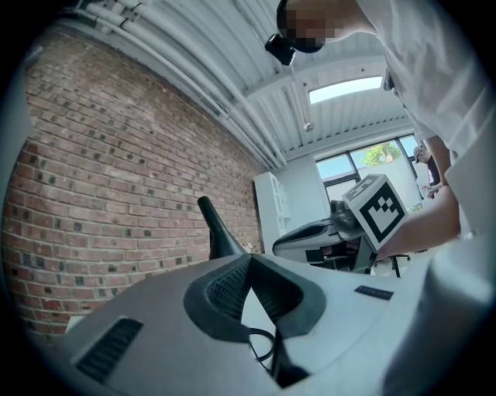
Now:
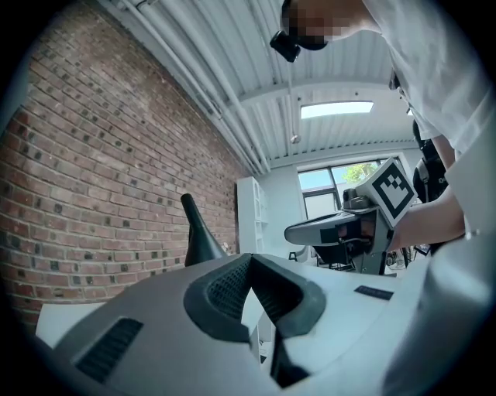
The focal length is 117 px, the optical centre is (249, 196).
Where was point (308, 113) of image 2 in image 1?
[317, 97]
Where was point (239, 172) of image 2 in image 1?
[255, 169]
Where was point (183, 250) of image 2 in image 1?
[207, 254]
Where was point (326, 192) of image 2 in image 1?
[348, 179]
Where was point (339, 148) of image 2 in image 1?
[354, 130]
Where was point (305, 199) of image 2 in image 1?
[327, 188]
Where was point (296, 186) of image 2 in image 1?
[315, 175]
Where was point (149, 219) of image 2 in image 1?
[170, 226]
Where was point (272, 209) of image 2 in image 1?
[293, 203]
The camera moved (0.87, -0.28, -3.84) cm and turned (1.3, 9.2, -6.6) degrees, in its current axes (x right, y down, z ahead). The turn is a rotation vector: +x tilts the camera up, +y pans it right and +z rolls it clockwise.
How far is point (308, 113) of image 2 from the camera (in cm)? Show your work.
Same point in image 1: (317, 97)
Lens distortion: too large to triangulate
Depth by eye ≈ 129.4 cm
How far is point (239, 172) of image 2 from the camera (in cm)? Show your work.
Same point in image 1: (255, 169)
Lens distortion: small
Without the rotation = (255, 169) rotated by (-1.3, -9.2, 6.6) degrees = (239, 171)
Disparity in y = 171 − 172 = -1 px, too small to triangulate
Depth by eye ≈ 215.5 cm
